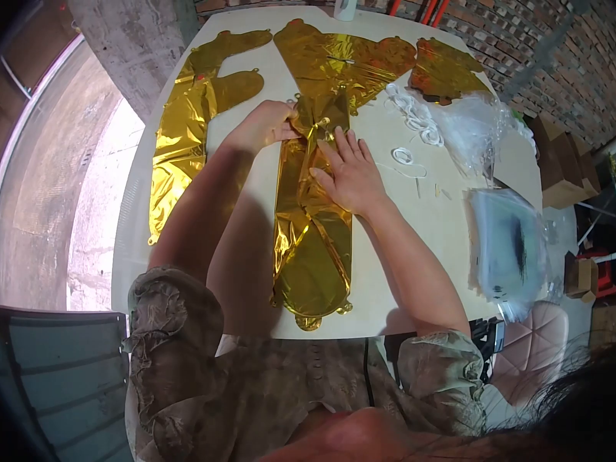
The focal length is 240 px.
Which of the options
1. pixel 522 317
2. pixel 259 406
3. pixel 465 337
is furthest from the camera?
pixel 522 317

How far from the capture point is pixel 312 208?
38.3cm

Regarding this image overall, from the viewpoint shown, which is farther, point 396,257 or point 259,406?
point 396,257

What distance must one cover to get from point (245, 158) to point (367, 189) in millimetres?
186

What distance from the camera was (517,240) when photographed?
1.159ft

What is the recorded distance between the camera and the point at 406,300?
0.322 meters

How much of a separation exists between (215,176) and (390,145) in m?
0.321

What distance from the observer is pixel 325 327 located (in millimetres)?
338

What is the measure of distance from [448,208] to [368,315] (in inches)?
9.80

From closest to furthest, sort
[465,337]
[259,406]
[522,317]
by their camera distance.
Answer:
[259,406]
[465,337]
[522,317]

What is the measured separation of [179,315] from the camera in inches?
7.77

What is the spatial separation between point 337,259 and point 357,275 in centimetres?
4.0

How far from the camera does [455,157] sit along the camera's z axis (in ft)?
1.350

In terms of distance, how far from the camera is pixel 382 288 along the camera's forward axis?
355 millimetres

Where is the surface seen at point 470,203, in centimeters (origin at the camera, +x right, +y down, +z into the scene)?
(31.6, -5.1, 37.9)

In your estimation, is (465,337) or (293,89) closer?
(465,337)

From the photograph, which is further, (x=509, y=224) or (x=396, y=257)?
(x=509, y=224)

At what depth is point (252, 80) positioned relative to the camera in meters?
0.446

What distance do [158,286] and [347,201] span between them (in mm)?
285

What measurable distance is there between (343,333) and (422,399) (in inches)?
6.27

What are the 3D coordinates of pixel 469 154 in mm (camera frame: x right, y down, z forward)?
(351, -166, 407)

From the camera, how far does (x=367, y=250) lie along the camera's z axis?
0.369m

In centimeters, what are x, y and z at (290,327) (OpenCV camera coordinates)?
(-2.8, 14.6, 33.8)
